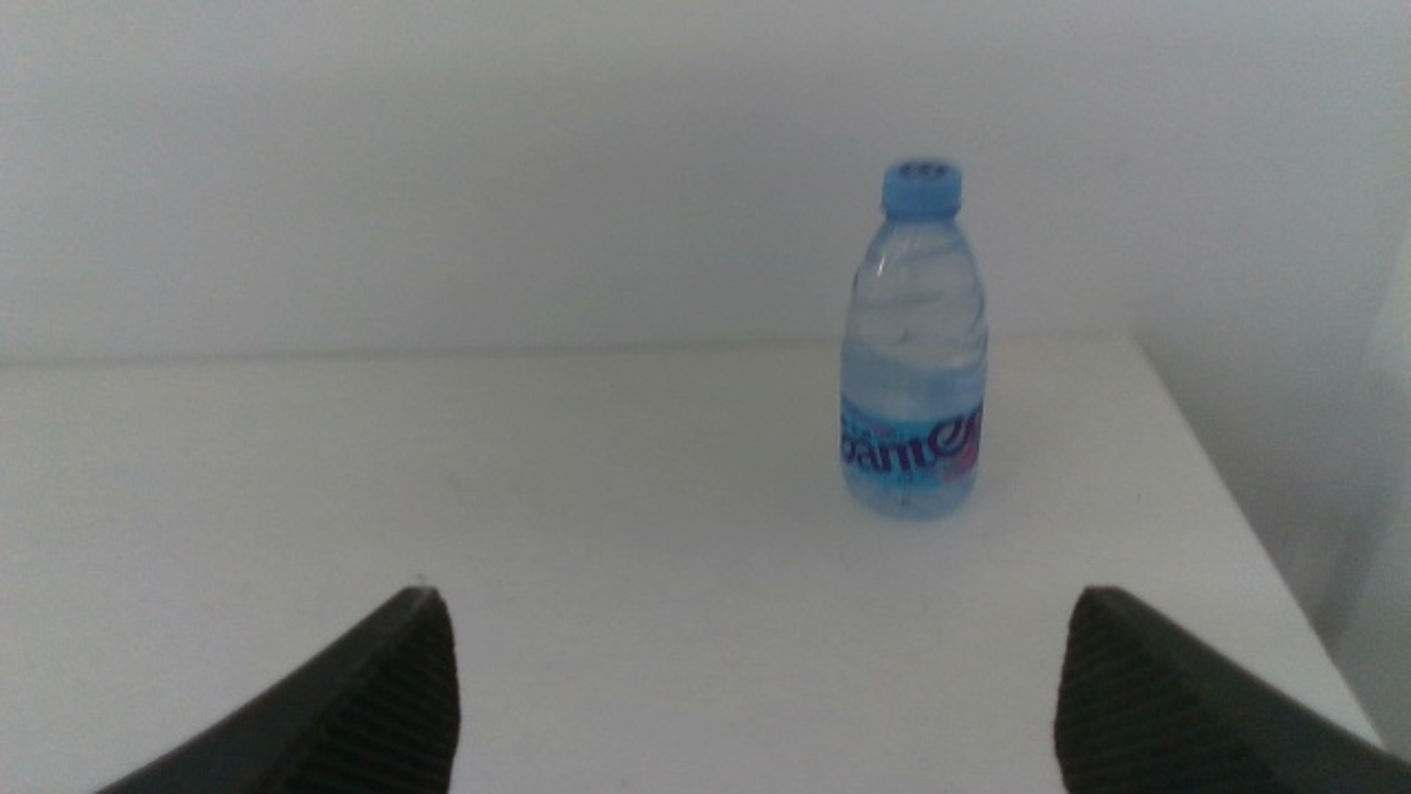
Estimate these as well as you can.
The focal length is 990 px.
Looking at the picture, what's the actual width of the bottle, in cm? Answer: 6.0 cm
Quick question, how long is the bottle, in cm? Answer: 16.2 cm
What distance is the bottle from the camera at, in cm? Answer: 42.1 cm
